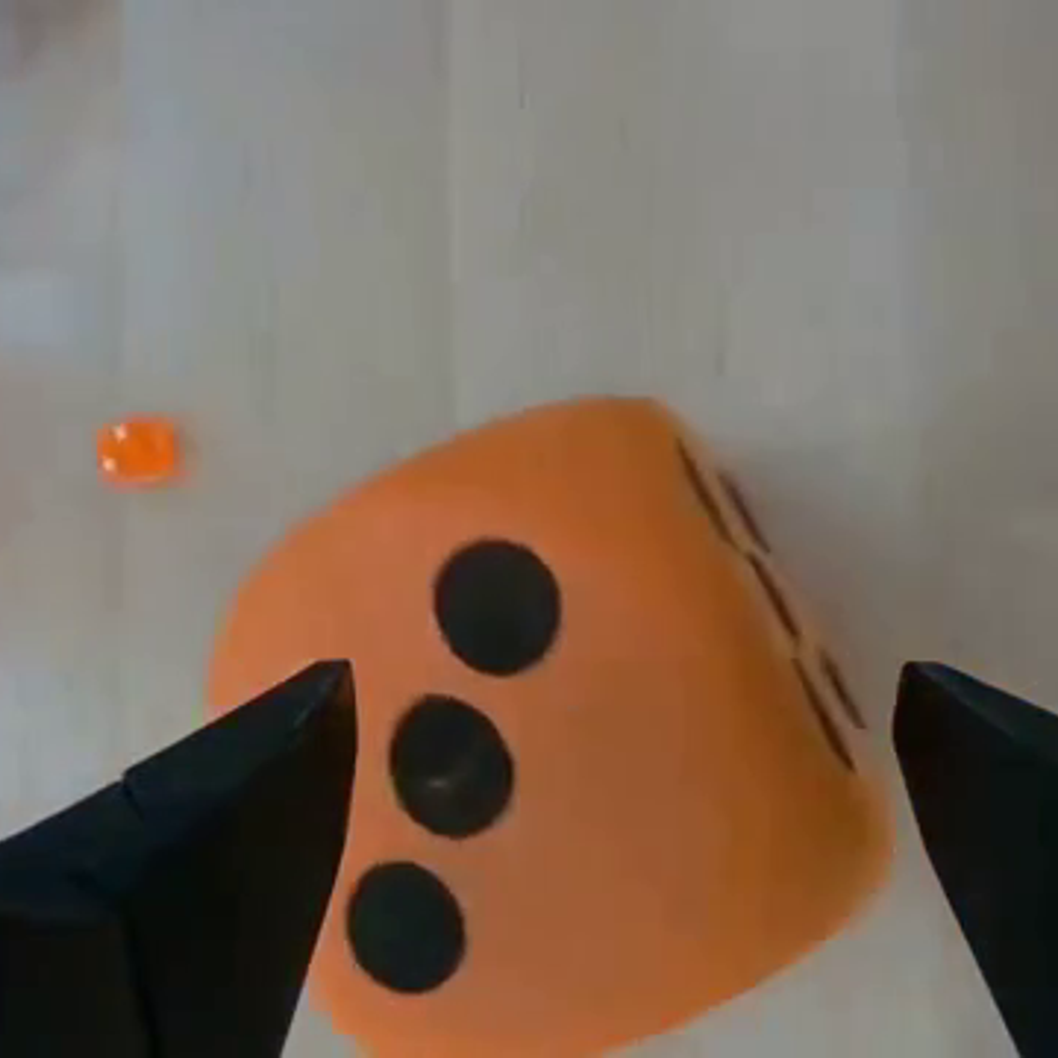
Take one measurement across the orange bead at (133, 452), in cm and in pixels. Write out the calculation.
Actual span ≈ 1.9 cm
Edges: (98, 452), (177, 452)
Span in the image = 177 - 98 = 79 px
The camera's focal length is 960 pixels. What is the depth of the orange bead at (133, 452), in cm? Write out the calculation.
Distance = focal length * actual span / span in the image = 960 * 1.9 / 79 = 23.1 cm
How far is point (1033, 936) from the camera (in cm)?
8.1
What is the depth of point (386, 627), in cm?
12.2
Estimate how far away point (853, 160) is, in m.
0.194
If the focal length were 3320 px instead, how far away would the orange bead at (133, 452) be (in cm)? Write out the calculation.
Distance = focal length * actual span / span in the image = 3320 * 1.9 / 79 = 79.8 cm
